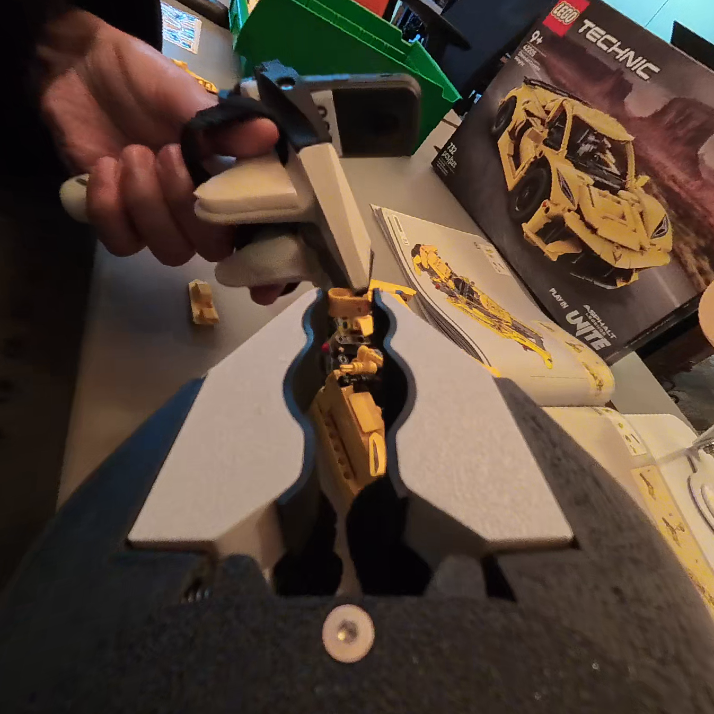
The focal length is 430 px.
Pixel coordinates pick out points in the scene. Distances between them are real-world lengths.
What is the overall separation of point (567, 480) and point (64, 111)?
0.257m

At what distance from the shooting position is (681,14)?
3.563 metres

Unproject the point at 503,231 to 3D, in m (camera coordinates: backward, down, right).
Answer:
(-0.564, -0.170, 0.196)

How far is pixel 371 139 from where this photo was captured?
25.9 cm

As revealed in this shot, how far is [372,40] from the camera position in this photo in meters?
0.660

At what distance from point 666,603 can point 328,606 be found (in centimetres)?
4.4

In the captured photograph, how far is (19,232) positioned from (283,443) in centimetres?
21.7

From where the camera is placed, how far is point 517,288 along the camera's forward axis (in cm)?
51.7

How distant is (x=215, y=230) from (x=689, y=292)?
454mm

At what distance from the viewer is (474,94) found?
126.4 cm

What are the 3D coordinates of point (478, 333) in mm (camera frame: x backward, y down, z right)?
(-372, -22, 107)

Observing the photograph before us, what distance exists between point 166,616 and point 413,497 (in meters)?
0.038

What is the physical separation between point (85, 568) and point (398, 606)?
0.044 metres

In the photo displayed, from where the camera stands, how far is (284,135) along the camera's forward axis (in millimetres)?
171

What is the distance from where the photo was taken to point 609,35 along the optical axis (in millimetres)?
471

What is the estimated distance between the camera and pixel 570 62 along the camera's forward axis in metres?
0.493

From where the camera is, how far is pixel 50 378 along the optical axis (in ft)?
0.603

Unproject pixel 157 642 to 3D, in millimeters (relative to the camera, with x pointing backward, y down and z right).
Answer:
(-50, 33, -23)
